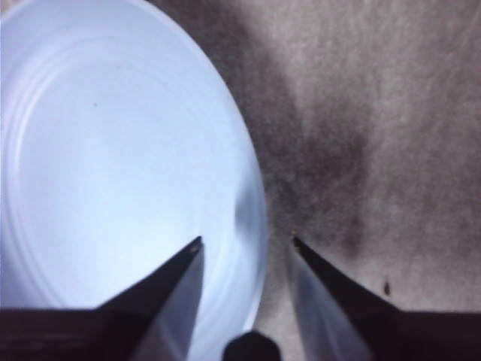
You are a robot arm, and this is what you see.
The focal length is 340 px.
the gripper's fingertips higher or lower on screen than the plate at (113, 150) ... lower
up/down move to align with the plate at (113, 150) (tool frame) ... up 2.6 cm
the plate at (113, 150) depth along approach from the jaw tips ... 5.5 cm
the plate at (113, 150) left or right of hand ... left
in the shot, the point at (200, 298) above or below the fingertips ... below
